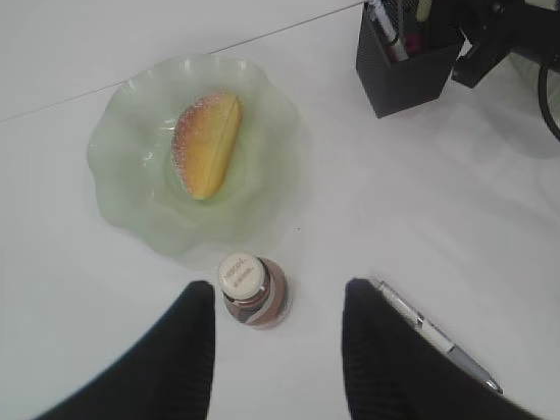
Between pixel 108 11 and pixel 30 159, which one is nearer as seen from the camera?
pixel 30 159

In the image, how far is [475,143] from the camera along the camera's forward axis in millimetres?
536

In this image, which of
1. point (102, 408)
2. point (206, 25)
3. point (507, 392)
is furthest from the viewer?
point (206, 25)

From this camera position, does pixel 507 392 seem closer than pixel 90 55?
Yes

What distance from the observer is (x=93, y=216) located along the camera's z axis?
548 millimetres

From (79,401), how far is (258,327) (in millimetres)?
435

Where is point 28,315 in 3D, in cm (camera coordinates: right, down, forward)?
(-26.0, 10.8, 52.2)

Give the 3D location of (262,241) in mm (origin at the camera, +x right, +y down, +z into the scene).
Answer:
(-18, 32, 524)

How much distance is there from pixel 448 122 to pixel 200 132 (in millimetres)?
266

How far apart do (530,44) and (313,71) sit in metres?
0.264

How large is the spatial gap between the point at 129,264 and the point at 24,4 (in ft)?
1.263

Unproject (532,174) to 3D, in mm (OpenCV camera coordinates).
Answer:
(258, -36, 521)

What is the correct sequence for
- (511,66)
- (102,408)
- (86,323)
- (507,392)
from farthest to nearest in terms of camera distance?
(511,66) > (86,323) > (507,392) > (102,408)

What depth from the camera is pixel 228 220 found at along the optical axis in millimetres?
516

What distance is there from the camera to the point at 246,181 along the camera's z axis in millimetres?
539

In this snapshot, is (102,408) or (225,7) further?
(225,7)

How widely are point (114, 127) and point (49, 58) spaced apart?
0.177m

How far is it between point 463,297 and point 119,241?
353mm

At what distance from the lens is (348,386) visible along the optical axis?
112 millimetres

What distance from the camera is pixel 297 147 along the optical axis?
551 mm

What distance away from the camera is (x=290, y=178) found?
536 mm

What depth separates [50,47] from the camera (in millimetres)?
618

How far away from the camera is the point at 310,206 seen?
530mm
